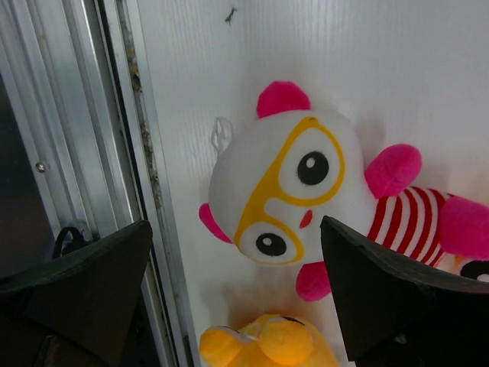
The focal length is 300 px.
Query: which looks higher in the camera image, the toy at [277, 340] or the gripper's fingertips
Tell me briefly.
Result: The gripper's fingertips are higher in the camera image.
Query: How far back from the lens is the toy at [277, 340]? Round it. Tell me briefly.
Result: 24 centimeters or so.
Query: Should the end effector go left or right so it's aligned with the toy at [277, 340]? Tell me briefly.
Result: Right, as far as I can tell.
